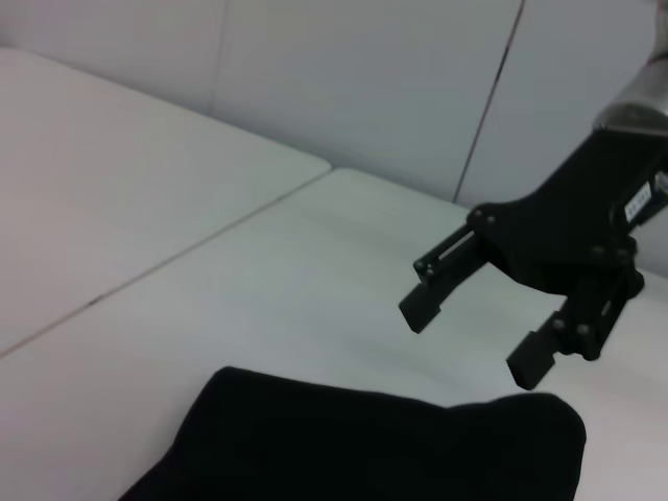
The camera is separated from the spot at pixel [296, 477] by 13.9 inches.
Between the spot at pixel [151, 215] and the spot at pixel [456, 405], the one that lies farther from the camera is the spot at pixel [151, 215].
Of the shirt near [366, 449] and the spot at pixel [340, 228], nearest the camera position is the shirt near [366, 449].
